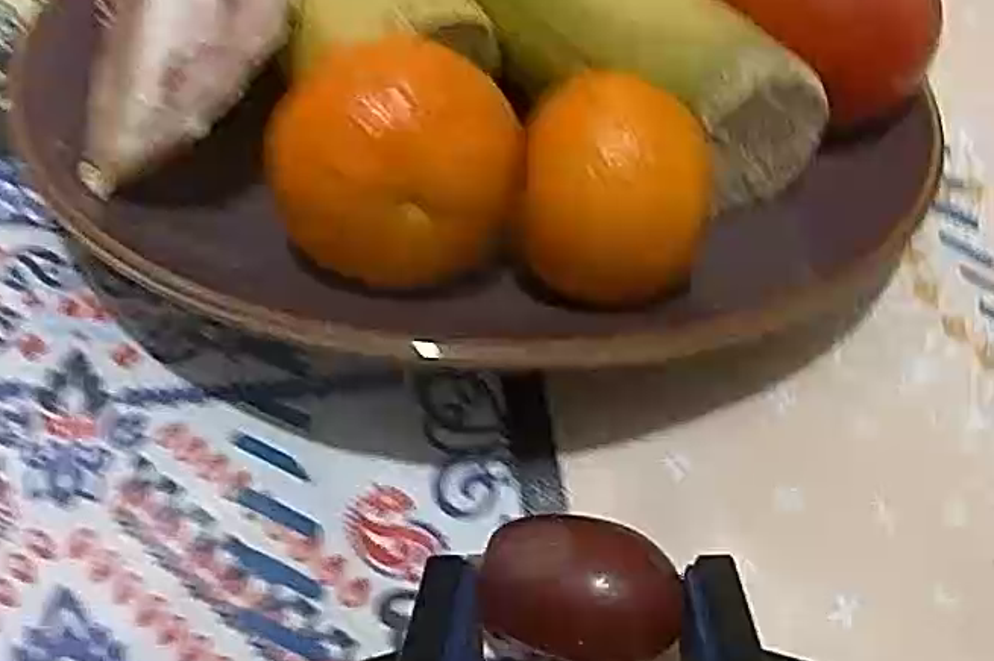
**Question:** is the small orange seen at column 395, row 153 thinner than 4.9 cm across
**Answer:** yes

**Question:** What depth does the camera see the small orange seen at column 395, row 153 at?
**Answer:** 12.3 cm

